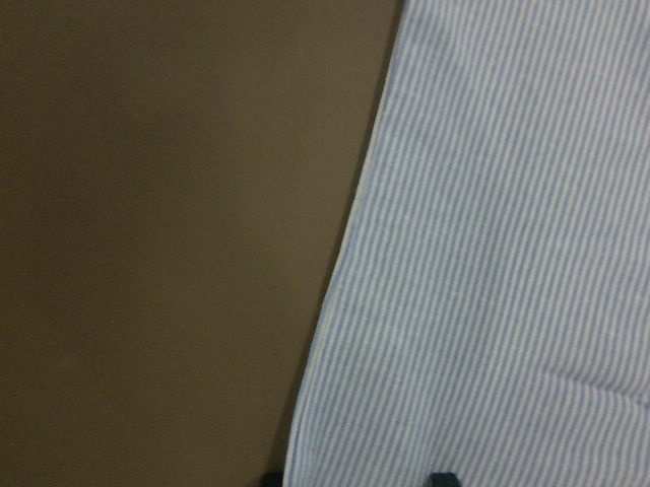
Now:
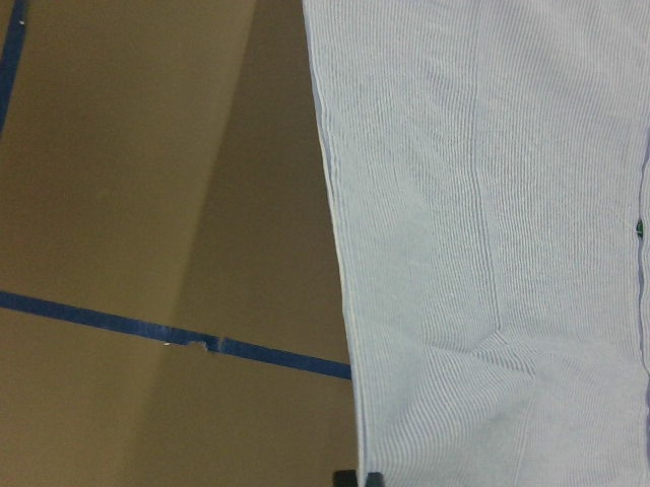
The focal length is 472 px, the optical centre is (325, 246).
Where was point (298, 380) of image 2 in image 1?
out of view
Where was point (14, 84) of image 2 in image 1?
out of view
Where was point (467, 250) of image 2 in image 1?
out of view
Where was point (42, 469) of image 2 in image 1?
out of view
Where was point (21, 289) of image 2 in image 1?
out of view
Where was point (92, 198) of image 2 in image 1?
[55, 356]
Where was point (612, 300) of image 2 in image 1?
out of view
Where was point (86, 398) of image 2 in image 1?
out of view
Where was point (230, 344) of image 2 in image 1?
out of view
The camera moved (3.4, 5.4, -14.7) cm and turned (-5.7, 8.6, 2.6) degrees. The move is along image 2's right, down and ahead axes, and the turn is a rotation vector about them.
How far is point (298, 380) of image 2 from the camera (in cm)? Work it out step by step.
Same point in image 1: out of view, so can't triangulate
Estimated depth ≈ 30.2 cm
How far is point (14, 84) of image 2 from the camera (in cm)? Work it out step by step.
Same point in image 1: out of view, so can't triangulate
Estimated depth ≈ 27.2 cm
